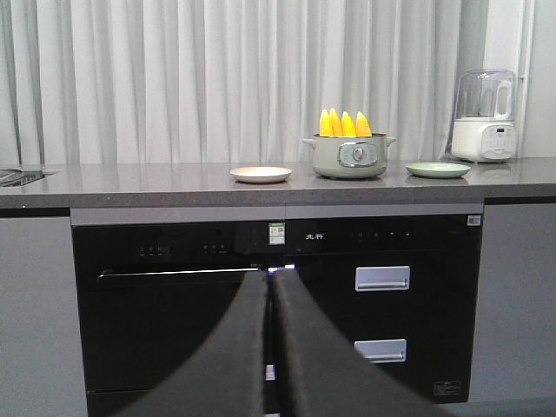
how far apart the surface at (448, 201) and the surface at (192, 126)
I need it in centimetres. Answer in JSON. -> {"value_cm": 103.0}
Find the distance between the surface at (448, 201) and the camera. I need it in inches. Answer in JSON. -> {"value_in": 49.5}
